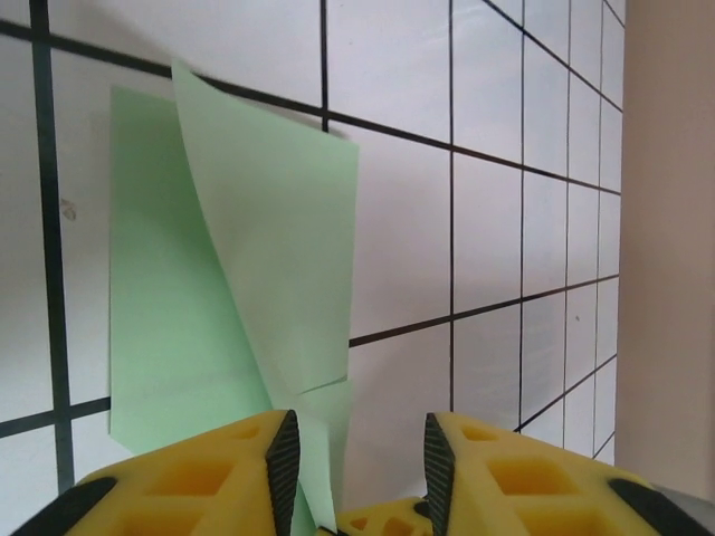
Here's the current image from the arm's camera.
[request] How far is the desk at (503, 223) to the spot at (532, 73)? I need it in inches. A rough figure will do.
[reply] 5in or so.
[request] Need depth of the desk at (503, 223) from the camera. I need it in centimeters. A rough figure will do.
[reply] Roughly 31cm.
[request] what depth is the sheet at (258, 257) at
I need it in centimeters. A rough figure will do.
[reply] 16cm.
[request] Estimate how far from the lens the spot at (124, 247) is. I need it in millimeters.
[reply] Approximately 130mm.
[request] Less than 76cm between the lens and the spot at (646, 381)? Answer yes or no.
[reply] Yes
